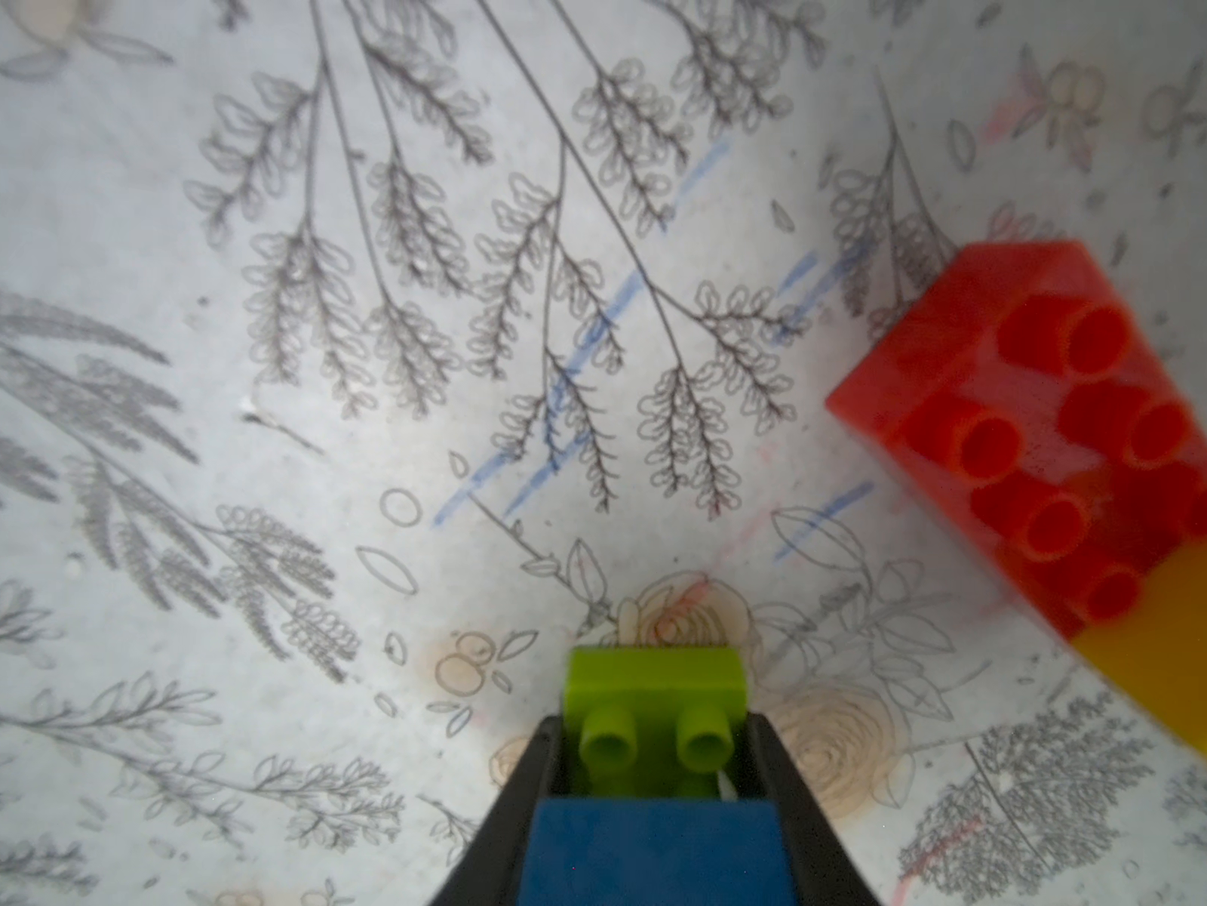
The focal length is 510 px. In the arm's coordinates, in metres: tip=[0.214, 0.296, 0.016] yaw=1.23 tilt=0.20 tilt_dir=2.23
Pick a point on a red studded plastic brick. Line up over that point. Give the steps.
Red studded plastic brick: pixel (1033, 422)
Going straight down, the gripper lands at: (656, 742)
Gap right in the picture: about 0.047 m
Gap up in the picture: about 0.061 m
Picture right, in the arm's axes = (cos(yaw), sin(yaw)) = (cos(1.23), sin(1.23)) = (0.334, 0.942)
Picture up, in the arm's axes = (-sin(yaw), cos(yaw)) = (-0.942, 0.334)
Move = gap right * picture right + gap up * picture up = 0.047 * (0.334, 0.942) + 0.061 * (-0.942, 0.334) = (-0.042, 0.065) m
Target = tip + move = (0.214, 0.296) + (-0.042, 0.065) = (0.172, 0.361) m
Length of the move = sqrt((-0.042)^2 + 0.065^2) = 0.077 m
Lined up before the move (within 0.02 m)? 0.077 >= 0.02, so no
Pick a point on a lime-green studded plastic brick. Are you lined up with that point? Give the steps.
Lime-green studded plastic brick: pixel (656, 688)
Going straight down, the gripper lands at: (656, 742)
Gap right in the picture: about -0.001 m
Gap up in the picture: about 0.015 m
Picture right, in the arm's axes = (cos(yaw), sin(yaw)) = (cos(1.23), sin(1.23)) = (0.334, 0.942)
Picture up, in the arm's axes = (-sin(yaw), cos(yaw)) = (-0.942, 0.334)
Move = gap right * picture right + gap up * picture up = -0.001 * (0.334, 0.942) + 0.015 * (-0.942, 0.334) = (-0.014, 0.004) m
Target = tip + move = (0.214, 0.296) + (-0.014, 0.004) = (0.200, 0.300) m
Length of the move = sqrt((-0.014)^2 + 0.004^2) = 0.015 m
Lined up (within 0.02 m)? 0.015 < 0.02, so yes
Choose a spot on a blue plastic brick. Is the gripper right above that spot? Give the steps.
Blue plastic brick: pixel (645, 842)
Going straight down, the gripper lands at: (656, 742)
Gap right in the picture: about -0.005 m
Gap up in the picture: about 0.013 m, ignoring height (the point only appears below the landing spot because of the viewpoint)
Picture right, in the arm's axes = (cos(yaw), sin(yaw)) = (cos(1.23), sin(1.23)) = (0.334, 0.942)
Picture up, in the arm's axes = (-sin(yaw), cos(yaw)) = (-0.942, 0.334)
Move = gap right * picture right + gap up * picture up = -0.005 * (0.334, 0.942) + 0.013 * (-0.942, 0.334) = (-0.014, 0.000) m
Target = tip + move = (0.214, 0.296) + (-0.014, 0.000) = (0.200, 0.296) m
Length of the move = sqrt((-0.014)^2 + 0.000^2) = 0.014 m
Lined up (within 0.02 m)? 0.014 < 0.02, so yes
